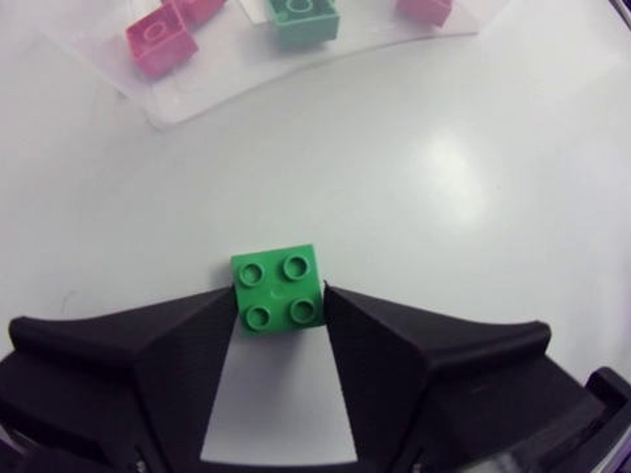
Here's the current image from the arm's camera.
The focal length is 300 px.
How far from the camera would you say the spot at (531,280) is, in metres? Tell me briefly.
Relative to the camera, the spot at (531,280) sits at a depth of 0.14 metres.
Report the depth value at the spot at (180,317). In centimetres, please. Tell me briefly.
The spot at (180,317) is at a depth of 6 centimetres.
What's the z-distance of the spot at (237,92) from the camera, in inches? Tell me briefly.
Seen from the camera, the spot at (237,92) lies at a depth of 5 inches.
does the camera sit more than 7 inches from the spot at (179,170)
no
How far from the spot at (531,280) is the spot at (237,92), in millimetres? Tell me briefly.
The estimated distance from the spot at (531,280) to the spot at (237,92) is 191 millimetres.
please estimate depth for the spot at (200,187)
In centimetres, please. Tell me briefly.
In this image, the depth of the spot at (200,187) is roughly 13 centimetres.
